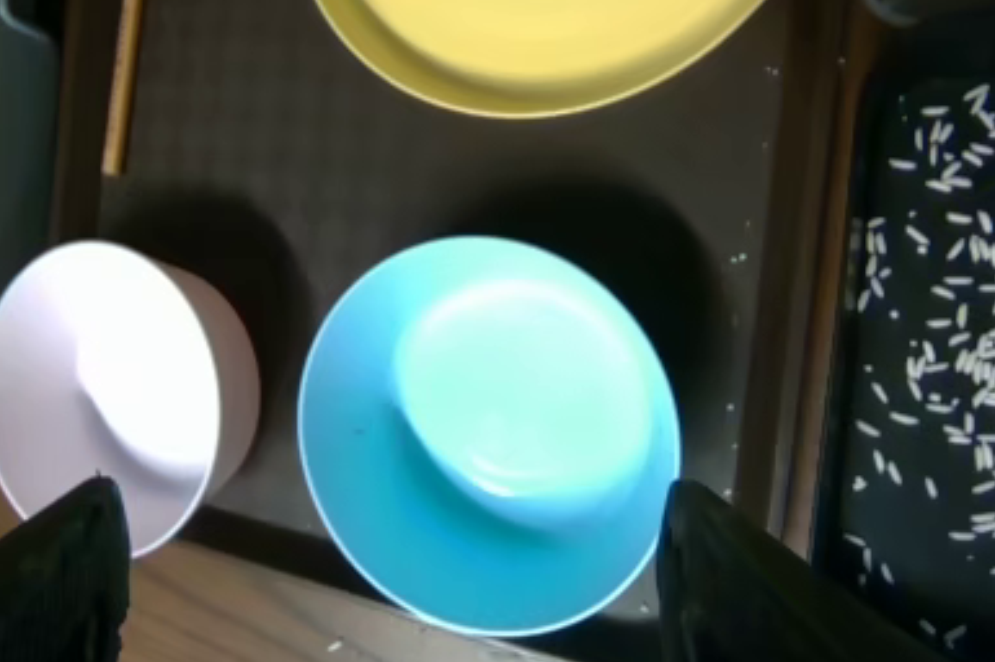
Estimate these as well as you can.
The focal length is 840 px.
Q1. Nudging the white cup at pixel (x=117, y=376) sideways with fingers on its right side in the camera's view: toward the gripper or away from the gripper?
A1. away from the gripper

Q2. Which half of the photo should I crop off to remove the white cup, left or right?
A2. left

